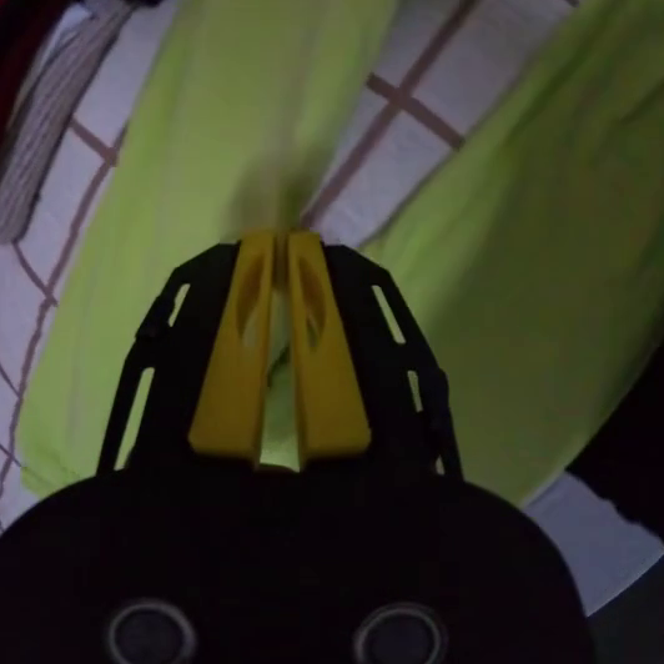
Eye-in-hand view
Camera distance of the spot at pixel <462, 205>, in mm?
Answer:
234 mm.
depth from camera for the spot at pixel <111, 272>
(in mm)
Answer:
281 mm.
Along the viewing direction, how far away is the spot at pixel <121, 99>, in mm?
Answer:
236 mm.
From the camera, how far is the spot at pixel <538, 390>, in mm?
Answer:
268 mm.
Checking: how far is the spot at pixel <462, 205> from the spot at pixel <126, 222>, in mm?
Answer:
282 mm.
